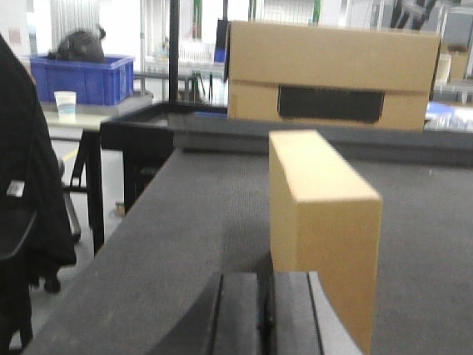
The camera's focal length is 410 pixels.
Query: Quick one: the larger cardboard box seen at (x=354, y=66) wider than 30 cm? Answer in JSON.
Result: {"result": false}
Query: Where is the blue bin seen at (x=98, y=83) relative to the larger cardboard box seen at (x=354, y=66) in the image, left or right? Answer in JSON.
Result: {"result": "left"}
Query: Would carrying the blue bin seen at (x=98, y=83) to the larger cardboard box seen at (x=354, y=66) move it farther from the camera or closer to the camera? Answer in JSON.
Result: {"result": "closer"}
